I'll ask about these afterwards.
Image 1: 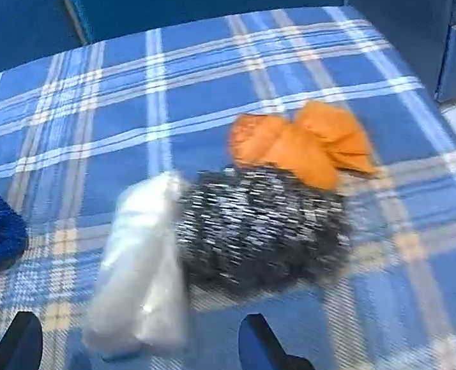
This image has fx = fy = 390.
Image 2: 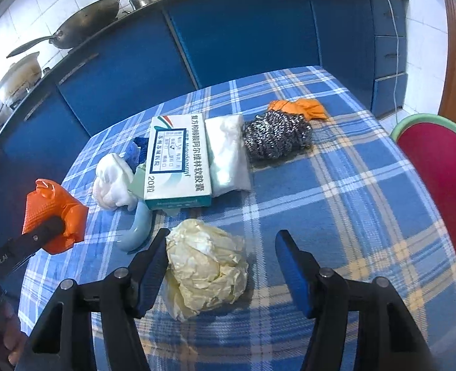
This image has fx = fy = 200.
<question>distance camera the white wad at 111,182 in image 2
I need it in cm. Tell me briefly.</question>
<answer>19.2 cm.</answer>
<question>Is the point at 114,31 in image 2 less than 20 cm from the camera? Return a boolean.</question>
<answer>false</answer>
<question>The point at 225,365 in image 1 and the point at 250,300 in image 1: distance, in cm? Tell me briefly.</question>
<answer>2.7 cm</answer>
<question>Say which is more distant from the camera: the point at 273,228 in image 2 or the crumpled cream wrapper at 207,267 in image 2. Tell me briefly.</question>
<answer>the point at 273,228 in image 2</answer>
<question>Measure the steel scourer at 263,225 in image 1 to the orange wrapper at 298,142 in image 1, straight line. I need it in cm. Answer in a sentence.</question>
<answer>It's about 5.3 cm.</answer>
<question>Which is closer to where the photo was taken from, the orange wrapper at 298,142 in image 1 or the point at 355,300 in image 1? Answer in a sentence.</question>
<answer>It looks like the point at 355,300 in image 1 is nearer.</answer>
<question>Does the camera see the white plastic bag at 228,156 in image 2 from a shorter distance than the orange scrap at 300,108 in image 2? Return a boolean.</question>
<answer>true</answer>
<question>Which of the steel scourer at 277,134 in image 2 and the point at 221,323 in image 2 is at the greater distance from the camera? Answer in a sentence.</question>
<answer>The steel scourer at 277,134 in image 2 sits farther back.</answer>
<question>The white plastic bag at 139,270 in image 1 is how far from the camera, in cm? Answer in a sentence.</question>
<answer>That's 12.1 cm.</answer>
